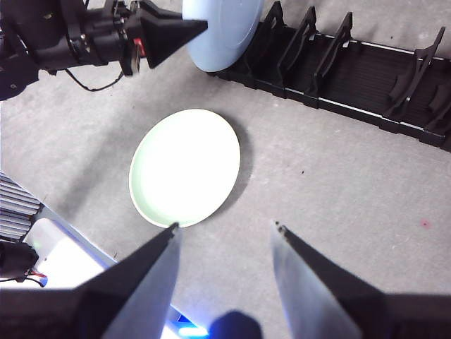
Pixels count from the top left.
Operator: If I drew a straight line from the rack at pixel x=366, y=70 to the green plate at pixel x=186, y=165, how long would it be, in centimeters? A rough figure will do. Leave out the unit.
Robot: 31
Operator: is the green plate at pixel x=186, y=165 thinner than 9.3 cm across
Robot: No
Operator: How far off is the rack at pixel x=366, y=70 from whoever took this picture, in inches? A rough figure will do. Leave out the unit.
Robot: 18
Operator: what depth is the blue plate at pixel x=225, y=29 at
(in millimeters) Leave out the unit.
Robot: 407
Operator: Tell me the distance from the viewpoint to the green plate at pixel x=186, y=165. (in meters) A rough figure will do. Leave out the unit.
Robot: 0.53
